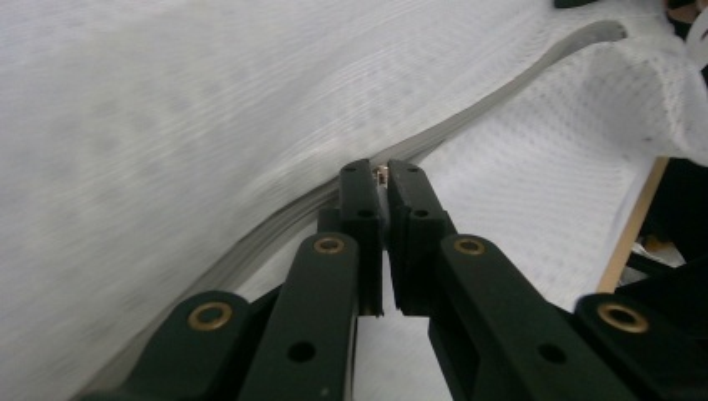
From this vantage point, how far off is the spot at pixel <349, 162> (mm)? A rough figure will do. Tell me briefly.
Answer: Seen from the camera, the spot at pixel <349, 162> lies at a depth of 112 millimetres.
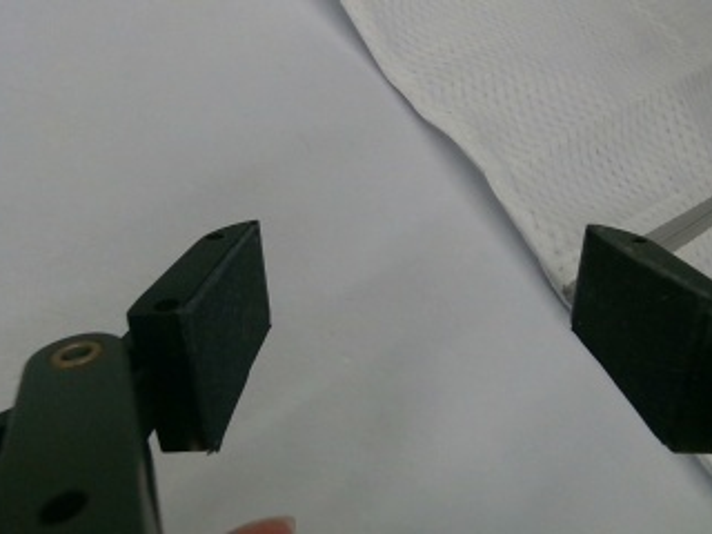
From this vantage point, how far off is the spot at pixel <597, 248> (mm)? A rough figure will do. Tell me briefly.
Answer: Seen from the camera, the spot at pixel <597, 248> lies at a depth of 94 millimetres.
